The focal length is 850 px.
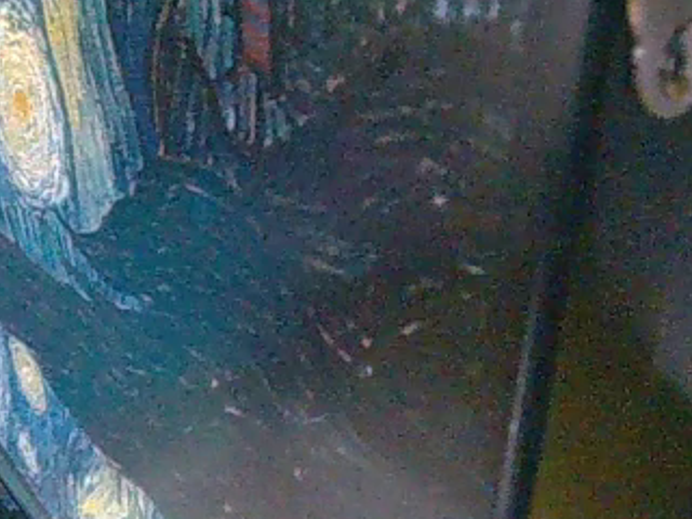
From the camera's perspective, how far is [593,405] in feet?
0.257

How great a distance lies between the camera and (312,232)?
0.084 metres

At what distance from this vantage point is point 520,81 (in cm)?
6.1

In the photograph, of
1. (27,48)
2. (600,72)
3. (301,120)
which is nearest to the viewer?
(600,72)

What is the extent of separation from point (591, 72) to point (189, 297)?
0.209 feet

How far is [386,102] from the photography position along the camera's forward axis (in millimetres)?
71

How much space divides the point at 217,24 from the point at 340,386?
0.130 feet

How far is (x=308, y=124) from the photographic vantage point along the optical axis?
79 millimetres

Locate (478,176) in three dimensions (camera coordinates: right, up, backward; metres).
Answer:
(0.010, 0.007, -0.067)

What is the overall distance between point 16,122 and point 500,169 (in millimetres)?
93

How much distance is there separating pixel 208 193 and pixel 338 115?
0.025 metres

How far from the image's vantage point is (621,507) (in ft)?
0.299

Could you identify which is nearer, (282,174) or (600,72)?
(600,72)

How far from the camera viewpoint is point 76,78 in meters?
0.110

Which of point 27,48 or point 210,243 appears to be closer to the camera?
point 210,243

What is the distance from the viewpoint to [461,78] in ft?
0.213

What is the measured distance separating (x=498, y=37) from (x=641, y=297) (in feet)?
0.091

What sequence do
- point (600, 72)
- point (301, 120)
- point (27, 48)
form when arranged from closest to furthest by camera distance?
point (600, 72) < point (301, 120) < point (27, 48)

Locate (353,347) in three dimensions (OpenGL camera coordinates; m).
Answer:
(0.001, -0.009, -0.086)

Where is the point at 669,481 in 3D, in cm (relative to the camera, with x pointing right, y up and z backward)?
(3.4, -2.3, -9.6)

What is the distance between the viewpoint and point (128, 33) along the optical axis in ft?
0.318

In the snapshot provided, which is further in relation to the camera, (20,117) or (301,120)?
(20,117)
